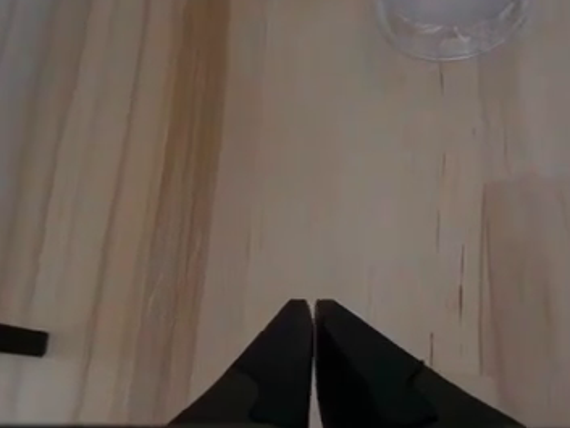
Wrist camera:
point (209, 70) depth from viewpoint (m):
0.254
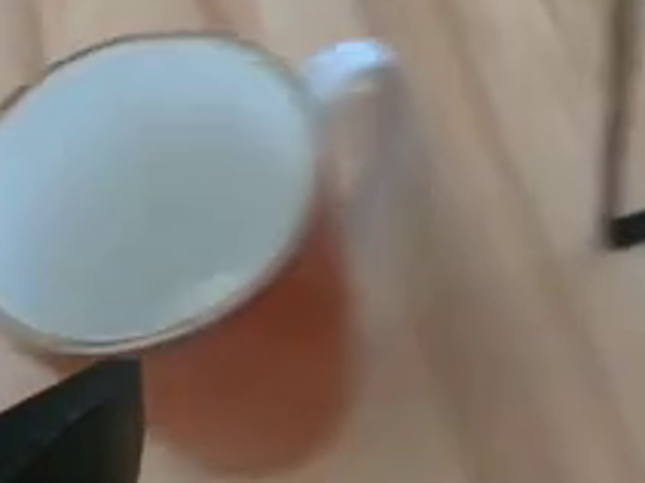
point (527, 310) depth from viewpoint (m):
0.332
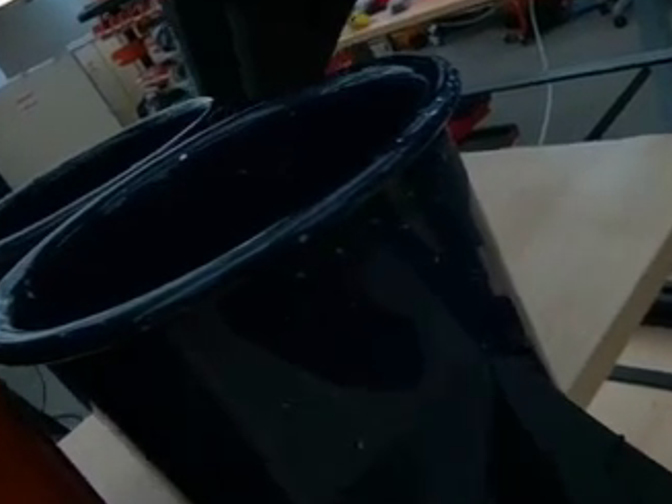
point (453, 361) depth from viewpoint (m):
0.112
